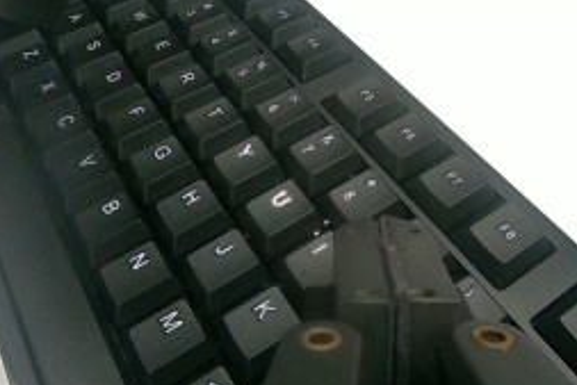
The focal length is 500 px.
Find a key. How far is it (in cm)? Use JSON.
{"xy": [224, 272], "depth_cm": 11.6}
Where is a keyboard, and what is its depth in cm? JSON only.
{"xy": [174, 130], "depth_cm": 14.7}
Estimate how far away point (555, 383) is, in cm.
6.0
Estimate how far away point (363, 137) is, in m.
0.140
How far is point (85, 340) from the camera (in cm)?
11.1
